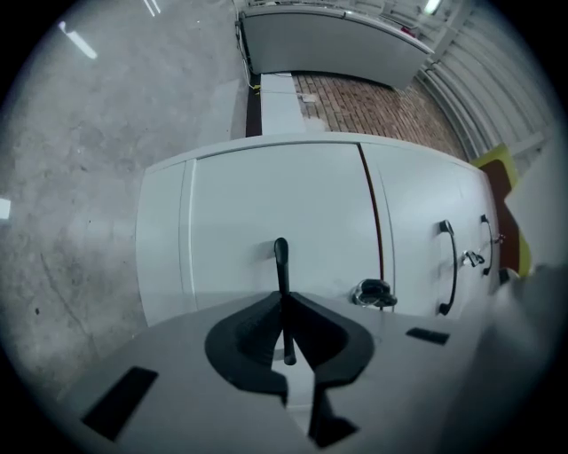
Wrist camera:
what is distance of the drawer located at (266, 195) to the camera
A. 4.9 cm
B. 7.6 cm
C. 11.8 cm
C
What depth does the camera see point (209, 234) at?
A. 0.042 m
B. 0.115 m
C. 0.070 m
B
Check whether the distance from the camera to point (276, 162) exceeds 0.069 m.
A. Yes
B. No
A
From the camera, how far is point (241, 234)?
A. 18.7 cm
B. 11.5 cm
B
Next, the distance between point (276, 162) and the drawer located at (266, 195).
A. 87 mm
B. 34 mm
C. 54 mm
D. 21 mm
B
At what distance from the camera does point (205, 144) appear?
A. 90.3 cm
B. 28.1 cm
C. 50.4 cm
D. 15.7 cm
B
